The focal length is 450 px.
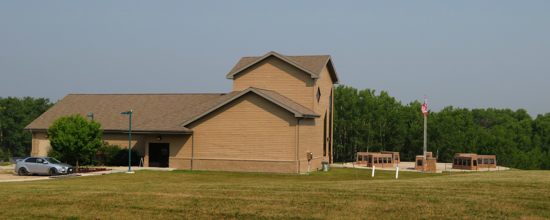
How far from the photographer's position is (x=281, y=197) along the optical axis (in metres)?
16.9

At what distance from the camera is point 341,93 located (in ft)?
252

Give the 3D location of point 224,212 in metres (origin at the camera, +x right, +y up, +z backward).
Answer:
(-1.64, -3.31, -14.51)

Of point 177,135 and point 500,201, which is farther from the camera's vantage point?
point 177,135

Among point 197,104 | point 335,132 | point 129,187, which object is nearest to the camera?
point 129,187

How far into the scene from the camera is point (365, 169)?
1447 inches

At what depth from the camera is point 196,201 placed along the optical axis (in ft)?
52.9

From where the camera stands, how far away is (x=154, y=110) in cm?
4078

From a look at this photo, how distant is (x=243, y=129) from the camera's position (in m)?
31.8

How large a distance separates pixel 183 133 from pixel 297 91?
937 cm

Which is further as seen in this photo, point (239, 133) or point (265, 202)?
point (239, 133)

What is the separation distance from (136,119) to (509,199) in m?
30.5

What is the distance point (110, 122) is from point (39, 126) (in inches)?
253

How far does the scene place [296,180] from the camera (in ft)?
89.8

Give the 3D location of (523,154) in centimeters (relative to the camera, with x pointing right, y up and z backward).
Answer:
(4191, -754, -7600)

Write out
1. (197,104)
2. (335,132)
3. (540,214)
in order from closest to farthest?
(540,214) → (197,104) → (335,132)

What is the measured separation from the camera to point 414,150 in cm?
7238

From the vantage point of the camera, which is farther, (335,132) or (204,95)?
(335,132)

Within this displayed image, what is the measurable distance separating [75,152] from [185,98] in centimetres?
1301

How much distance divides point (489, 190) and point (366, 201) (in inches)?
248

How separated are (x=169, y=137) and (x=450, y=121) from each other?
2065 inches

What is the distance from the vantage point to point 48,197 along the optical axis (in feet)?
55.5

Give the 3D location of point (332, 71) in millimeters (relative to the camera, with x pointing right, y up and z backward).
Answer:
(5139, 3434, -40000)
